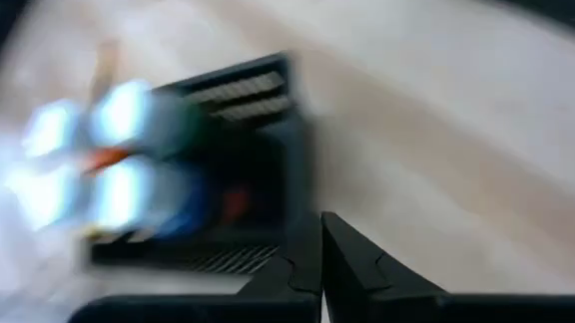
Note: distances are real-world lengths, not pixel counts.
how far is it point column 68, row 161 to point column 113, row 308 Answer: Straight-line distance, point column 68, row 161 to point column 113, row 308: 152 millimeters.
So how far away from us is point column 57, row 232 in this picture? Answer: Seen from the camera, point column 57, row 232 lies at a depth of 292 millimeters.
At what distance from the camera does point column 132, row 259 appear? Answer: The z-distance from the camera to point column 132, row 259 is 190 millimeters.
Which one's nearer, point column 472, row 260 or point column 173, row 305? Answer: The nearer to the camera, of point column 472, row 260 and point column 173, row 305, is point column 173, row 305.
